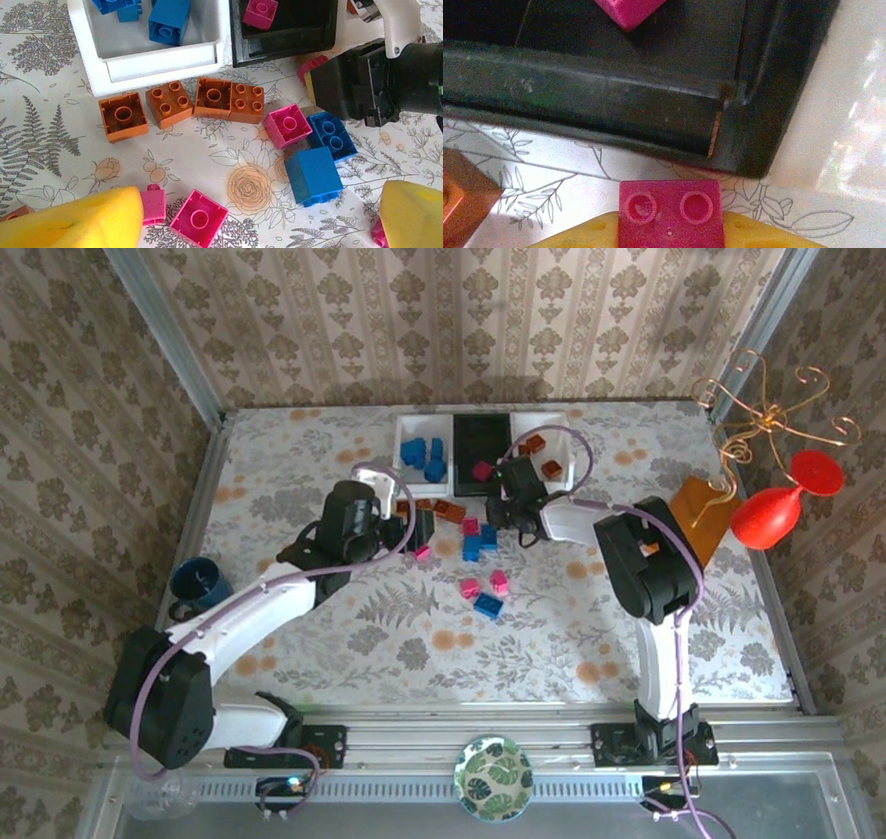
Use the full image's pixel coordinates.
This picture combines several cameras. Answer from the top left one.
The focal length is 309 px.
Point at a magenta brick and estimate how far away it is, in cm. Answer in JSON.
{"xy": [197, 219], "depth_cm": 22.3}
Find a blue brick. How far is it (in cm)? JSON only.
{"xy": [314, 176], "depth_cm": 25.2}
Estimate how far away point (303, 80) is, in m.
0.336
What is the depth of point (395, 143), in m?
0.330
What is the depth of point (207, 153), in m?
0.271
